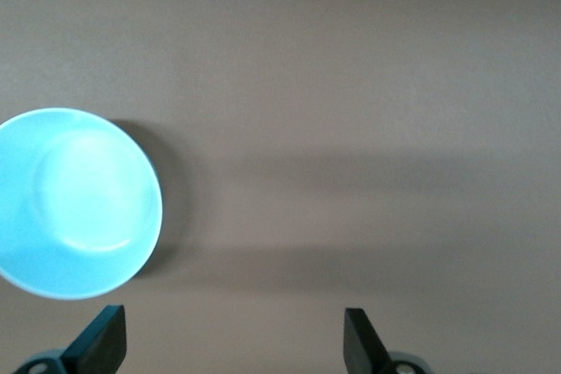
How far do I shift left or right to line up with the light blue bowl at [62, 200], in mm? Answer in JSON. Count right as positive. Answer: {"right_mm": -131}
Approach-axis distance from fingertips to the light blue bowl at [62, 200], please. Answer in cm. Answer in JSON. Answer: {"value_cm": 10.5}
